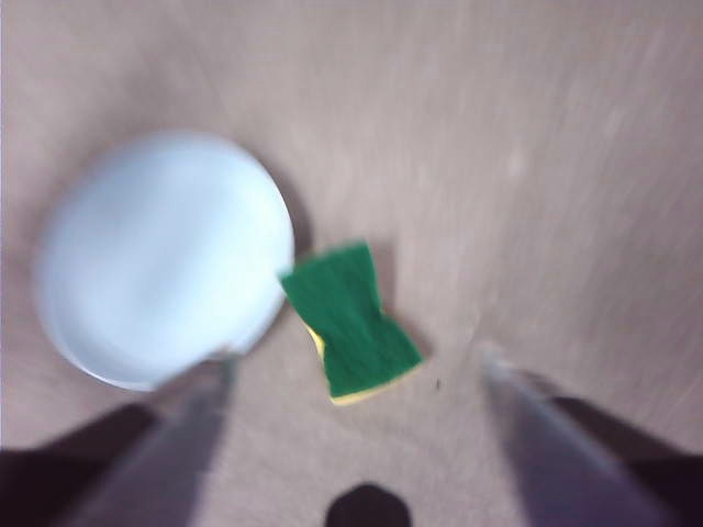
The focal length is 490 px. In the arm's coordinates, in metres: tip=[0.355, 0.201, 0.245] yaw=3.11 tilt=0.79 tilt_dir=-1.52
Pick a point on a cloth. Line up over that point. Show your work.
Cloth: pixel (353, 321)
Spot straight below the gripper: (383, 432)
Gap right in the image ~ -0.017 m
Gap up in the image ~ 0.066 m
Image right, in the arm's axes = (cos(yaw), sin(yaw)) = (cos(3.11), sin(3.11)) = (-1.000, 0.032)
Image up, in the arm's axes = (-sin(yaw), cos(yaw)) = (-0.032, -1.000)
Move = gap right * image right + gap up * image up = -0.017 * (-1.000, 0.032) + 0.066 * (-0.032, -1.000) = (0.015, -0.067) m
New position = tip + move = (0.355, 0.201) + (0.015, -0.067) = (0.370, 0.134) m
Distance to move = sqrt(0.015**2 + (-0.067)**2) = 0.069 m
Already lined up (within 0.02 m)? 0.069 >= 0.02, so no
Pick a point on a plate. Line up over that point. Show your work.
Plate: pixel (162, 257)
Spot straight below the gripper: (383, 432)
Gap right in the image ~ -0.174 m
Gap up in the image ~ 0.132 m
Image right, in the arm's axes = (cos(yaw), sin(yaw)) = (cos(3.11), sin(3.11)) = (-1.000, 0.032)
Image up, in the arm's axes = (-sin(yaw), cos(yaw)) = (-0.032, -1.000)
Move = gap right * image right + gap up * image up = -0.174 * (-1.000, 0.032) + 0.132 * (-0.032, -1.000) = (0.170, -0.138) m
New position = tip + move = (0.355, 0.201) + (0.170, -0.138) = (0.525, 0.063) m
Distance to move = sqrt(0.170**2 + (-0.138)**2) = 0.219 m
Already lined up (within 0.02 m)? 0.219 >= 0.02, so no
